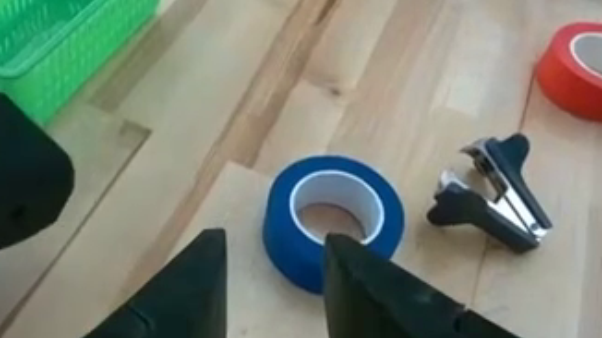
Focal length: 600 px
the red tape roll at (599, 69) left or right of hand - right
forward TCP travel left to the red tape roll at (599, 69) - 254 mm
